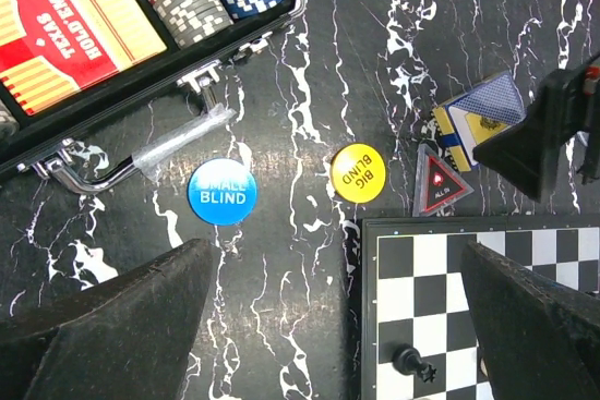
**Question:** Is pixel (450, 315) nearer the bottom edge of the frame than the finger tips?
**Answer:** Yes.

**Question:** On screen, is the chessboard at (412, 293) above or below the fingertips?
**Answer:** The chessboard at (412, 293) appears below the fingertips in the shot.

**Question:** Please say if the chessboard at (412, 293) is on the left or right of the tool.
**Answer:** right

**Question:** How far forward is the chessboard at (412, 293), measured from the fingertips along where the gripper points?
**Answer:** It's 3.6 inches.

